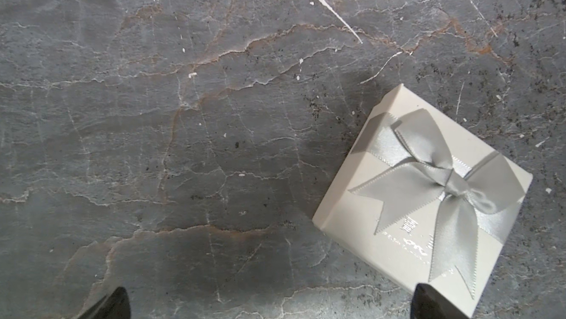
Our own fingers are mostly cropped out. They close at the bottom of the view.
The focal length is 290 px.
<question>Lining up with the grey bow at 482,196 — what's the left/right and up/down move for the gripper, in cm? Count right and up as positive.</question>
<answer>[9.3, 1.3]</answer>
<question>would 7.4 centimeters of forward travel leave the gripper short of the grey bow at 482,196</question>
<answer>No</answer>
